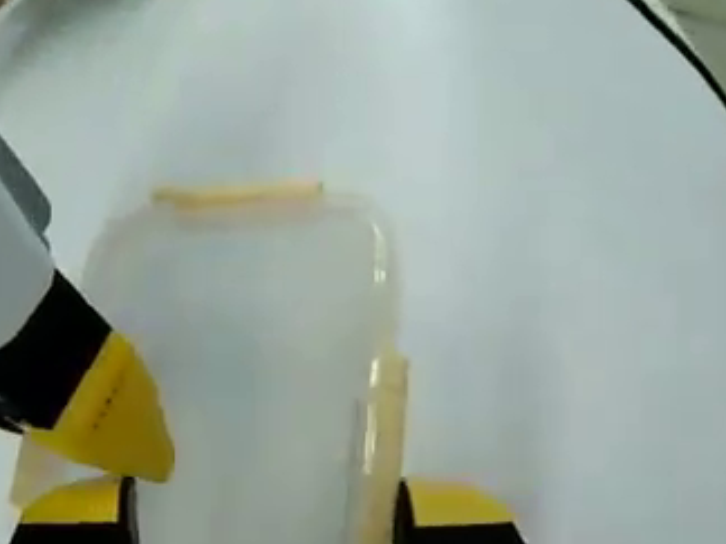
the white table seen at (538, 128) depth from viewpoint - 25 cm
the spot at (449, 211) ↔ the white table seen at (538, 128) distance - 8 cm
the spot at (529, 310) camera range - 20 cm
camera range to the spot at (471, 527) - 8 cm
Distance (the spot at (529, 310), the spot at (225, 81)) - 24 cm
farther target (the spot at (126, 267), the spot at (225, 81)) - the spot at (225, 81)
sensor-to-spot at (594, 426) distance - 18 cm
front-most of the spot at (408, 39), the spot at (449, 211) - the spot at (449, 211)
